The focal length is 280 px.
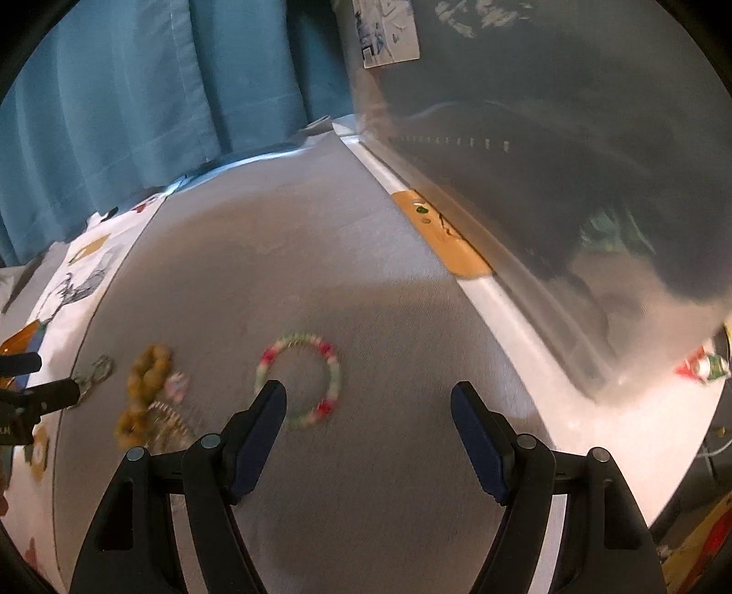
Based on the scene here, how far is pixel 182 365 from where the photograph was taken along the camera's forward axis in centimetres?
15.2

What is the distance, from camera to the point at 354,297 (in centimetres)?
17.5

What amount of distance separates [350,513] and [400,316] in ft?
0.354

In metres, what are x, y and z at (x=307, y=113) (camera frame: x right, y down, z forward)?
(-0.115, -0.380, 0.441)

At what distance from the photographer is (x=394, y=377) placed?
0.137 metres

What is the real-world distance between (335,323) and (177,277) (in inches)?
6.68

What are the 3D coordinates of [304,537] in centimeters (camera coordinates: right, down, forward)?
(-2.6, 9.6, 8.8)

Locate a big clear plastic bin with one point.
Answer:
(571, 151)

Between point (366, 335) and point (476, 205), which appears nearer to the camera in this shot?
point (366, 335)

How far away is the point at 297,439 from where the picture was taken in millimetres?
120

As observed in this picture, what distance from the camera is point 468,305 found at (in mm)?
158

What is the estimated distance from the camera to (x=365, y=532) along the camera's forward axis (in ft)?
0.292

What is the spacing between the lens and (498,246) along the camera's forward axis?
6.90 inches

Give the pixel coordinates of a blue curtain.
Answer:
(137, 92)

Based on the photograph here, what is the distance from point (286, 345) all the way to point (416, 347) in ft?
0.241

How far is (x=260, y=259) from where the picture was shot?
21.8 cm

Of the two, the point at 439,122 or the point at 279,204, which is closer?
the point at 439,122

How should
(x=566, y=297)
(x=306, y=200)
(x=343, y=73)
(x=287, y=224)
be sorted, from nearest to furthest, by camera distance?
(x=566, y=297) < (x=287, y=224) < (x=306, y=200) < (x=343, y=73)
